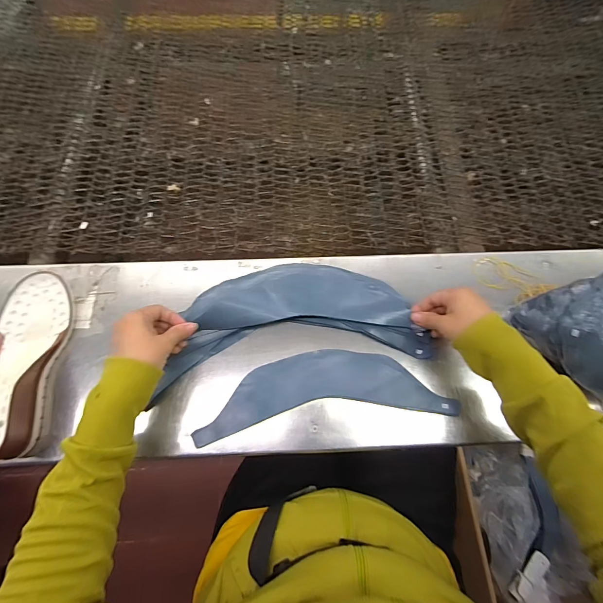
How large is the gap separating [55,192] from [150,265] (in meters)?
0.240

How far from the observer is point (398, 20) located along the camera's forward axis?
0.712m

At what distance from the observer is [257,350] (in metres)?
0.440

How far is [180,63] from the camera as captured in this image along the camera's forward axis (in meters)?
0.670

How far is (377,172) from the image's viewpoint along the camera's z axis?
589mm

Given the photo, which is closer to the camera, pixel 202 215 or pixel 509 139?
pixel 202 215

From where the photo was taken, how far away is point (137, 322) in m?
0.354

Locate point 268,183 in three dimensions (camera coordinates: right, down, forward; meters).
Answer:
(-0.058, -0.208, 0.582)

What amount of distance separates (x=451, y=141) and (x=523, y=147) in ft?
0.437

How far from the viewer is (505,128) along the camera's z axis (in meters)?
0.637

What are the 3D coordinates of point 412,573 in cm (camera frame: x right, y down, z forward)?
(10.1, 24.9, 30.3)

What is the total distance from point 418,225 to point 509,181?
20.2cm

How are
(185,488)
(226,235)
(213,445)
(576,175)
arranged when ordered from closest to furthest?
(213,445) → (226,235) → (576,175) → (185,488)

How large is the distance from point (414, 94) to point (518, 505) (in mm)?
1010

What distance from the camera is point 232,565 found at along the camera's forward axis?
0.356 metres

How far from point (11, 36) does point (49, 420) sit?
79.8cm

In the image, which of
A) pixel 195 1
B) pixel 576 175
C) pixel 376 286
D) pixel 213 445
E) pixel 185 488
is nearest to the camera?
pixel 213 445

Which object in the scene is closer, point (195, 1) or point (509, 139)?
point (509, 139)

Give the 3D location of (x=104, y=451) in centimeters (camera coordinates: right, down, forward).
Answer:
(-18.1, 13.8, 30.5)

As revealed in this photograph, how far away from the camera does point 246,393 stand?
414mm

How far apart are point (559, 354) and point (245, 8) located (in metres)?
0.892

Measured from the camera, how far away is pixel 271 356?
1.436ft
